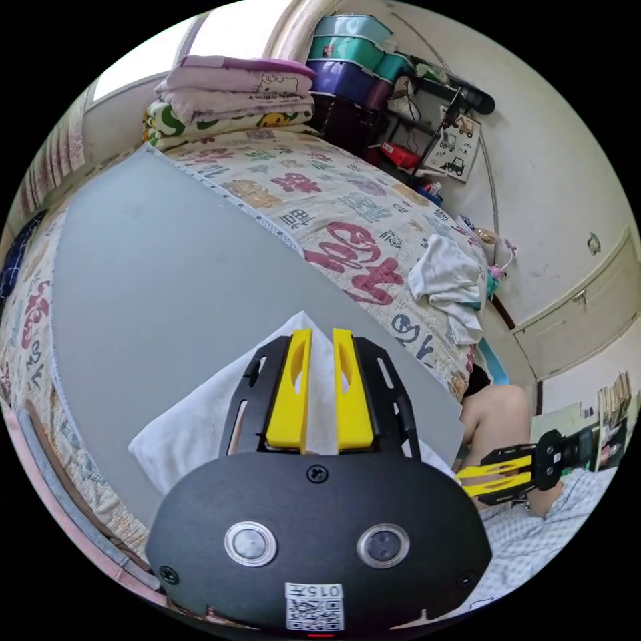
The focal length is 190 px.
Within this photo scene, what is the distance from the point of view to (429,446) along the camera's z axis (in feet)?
0.820

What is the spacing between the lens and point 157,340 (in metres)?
0.202

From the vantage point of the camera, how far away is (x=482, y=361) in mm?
855

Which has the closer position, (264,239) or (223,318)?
(223,318)

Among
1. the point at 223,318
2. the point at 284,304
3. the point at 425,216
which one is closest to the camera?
the point at 223,318

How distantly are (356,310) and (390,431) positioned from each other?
0.268 meters

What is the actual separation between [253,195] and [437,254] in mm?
543

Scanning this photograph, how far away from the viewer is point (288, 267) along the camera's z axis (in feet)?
1.047

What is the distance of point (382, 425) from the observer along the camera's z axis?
0.065 meters

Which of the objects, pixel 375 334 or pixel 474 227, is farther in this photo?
pixel 474 227

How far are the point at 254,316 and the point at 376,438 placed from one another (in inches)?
9.40

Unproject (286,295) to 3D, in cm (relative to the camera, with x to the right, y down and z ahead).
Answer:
(-5.5, -5.0, 29.3)

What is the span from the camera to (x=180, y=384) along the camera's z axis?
0.191m

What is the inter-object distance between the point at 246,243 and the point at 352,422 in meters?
0.348

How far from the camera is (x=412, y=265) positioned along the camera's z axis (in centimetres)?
46.6

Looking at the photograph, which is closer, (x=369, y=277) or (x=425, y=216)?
(x=369, y=277)

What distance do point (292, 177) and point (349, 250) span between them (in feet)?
1.213

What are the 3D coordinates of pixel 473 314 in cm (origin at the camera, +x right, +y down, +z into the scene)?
(46.7, -3.9, 46.5)

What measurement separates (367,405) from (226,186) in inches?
24.11

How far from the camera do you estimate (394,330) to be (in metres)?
0.360

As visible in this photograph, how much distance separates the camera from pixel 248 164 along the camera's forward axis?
487 mm

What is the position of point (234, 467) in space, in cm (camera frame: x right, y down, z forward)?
(-2.7, 4.4, 4.5)

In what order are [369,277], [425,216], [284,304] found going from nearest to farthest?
[284,304] → [369,277] → [425,216]
